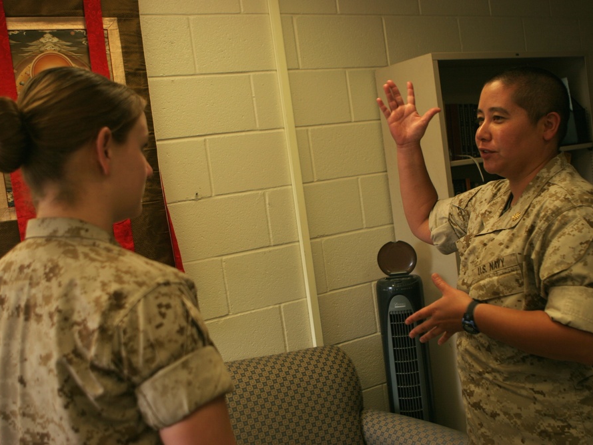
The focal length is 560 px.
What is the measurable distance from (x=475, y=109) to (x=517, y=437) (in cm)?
172

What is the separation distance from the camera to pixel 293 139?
2.34 meters

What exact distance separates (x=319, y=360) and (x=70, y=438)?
142 cm

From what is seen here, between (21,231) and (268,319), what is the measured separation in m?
0.99

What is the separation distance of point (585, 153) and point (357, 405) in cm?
165

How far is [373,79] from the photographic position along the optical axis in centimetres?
257

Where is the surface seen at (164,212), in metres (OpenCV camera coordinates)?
(-0.49, -0.04, 2.07)

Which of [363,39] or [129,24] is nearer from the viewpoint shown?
[129,24]

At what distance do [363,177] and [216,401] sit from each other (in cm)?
185

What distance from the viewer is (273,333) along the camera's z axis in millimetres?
2336

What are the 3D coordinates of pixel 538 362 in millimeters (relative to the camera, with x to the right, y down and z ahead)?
(581, 336, 1351)

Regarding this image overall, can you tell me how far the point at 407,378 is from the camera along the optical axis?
7.67 ft

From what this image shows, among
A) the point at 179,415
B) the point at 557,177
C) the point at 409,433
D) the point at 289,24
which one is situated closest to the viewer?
the point at 179,415

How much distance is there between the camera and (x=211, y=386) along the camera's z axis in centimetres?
78

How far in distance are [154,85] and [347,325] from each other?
1.29 m

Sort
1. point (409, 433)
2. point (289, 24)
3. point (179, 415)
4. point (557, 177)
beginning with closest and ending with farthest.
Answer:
point (179, 415), point (557, 177), point (409, 433), point (289, 24)

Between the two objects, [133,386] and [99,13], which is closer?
[133,386]

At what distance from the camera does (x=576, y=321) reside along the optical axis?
121 centimetres

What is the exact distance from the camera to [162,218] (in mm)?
2067

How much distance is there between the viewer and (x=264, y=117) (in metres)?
2.32

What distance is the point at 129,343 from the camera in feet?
2.44

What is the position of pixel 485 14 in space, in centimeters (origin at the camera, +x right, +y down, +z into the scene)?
(98, -107, 290)
